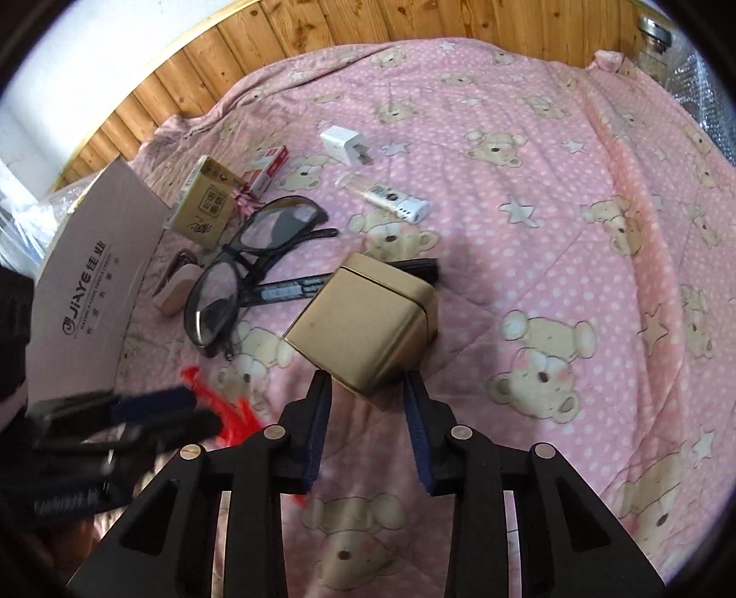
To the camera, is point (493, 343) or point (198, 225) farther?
point (198, 225)

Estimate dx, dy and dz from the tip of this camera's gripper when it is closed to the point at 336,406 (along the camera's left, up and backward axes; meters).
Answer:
(0.016, -0.017, -0.014)

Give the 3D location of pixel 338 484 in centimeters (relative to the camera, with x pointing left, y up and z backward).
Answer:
(1.3, -9.1, -12.3)

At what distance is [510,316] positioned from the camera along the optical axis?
138 millimetres

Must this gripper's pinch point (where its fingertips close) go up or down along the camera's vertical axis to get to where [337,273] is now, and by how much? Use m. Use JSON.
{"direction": "up", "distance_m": 0.051}

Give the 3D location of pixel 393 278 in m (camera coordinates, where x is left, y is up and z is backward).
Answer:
(-0.012, 0.011, -0.117)

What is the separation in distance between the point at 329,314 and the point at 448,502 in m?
0.103

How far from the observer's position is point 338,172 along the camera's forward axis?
234mm

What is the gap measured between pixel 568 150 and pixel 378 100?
0.231 m

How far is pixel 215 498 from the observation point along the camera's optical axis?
0.201 ft

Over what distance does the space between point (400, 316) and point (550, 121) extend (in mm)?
285

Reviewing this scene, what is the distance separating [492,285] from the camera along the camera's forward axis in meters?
0.149

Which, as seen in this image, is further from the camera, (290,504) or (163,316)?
(163,316)

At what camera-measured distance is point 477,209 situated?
0.175 meters

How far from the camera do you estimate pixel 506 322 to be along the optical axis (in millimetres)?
138

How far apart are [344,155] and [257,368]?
18.7 cm

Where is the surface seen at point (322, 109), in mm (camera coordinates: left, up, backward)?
(56, 264, -315)

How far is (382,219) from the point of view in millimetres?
193

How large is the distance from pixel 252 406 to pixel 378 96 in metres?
0.367

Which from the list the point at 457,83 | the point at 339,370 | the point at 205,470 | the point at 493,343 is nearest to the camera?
the point at 205,470

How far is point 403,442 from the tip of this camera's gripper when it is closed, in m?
0.035

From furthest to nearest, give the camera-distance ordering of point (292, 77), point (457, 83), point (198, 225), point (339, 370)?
1. point (292, 77)
2. point (457, 83)
3. point (198, 225)
4. point (339, 370)

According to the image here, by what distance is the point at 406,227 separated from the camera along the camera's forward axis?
0.605 ft

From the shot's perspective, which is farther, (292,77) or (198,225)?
(292,77)

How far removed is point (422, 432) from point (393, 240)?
129 mm

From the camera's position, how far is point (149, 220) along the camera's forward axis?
26.9 centimetres

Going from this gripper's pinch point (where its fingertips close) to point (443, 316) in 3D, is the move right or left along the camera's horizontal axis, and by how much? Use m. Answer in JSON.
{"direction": "right", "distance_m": 0.042}
